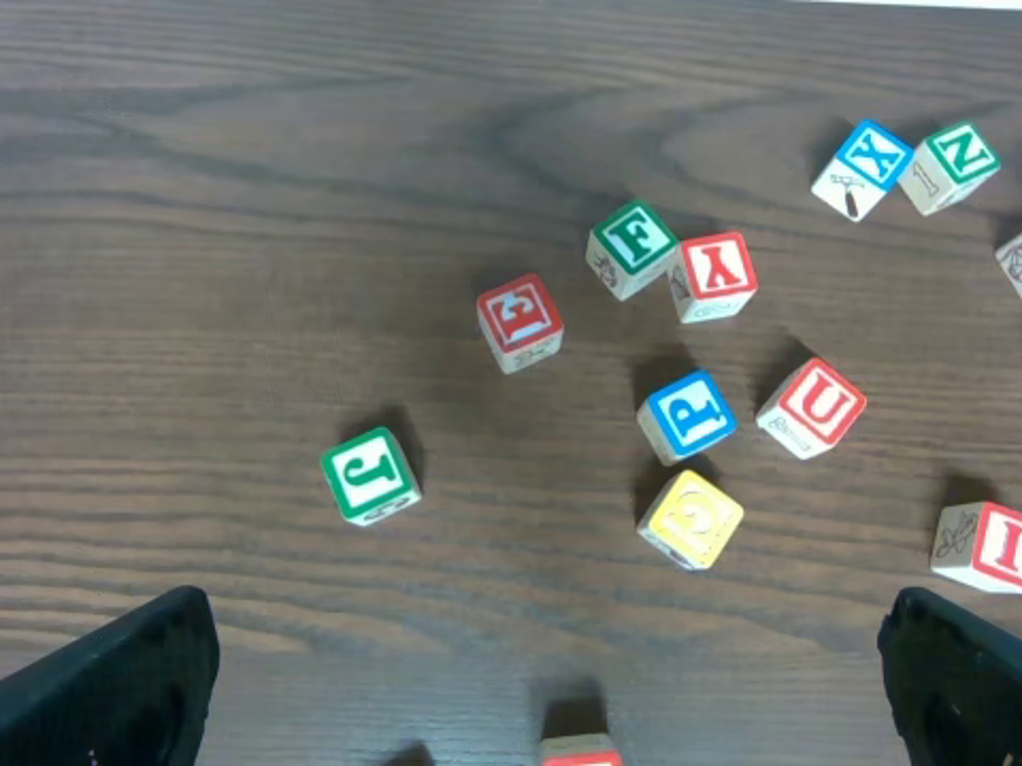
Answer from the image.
Operator: If this photo were mirrored left-to-right, would the green-edged cube @ (365, 467) then appear to the right of the block @ (991, 552)?
Robot: yes
Operator: On the horizontal interval spanning the centers of the green-edged cube @ (365, 467) and the block @ (991, 552), which end, right or left, is the green-edged cube @ (365, 467) at?
Robot: left
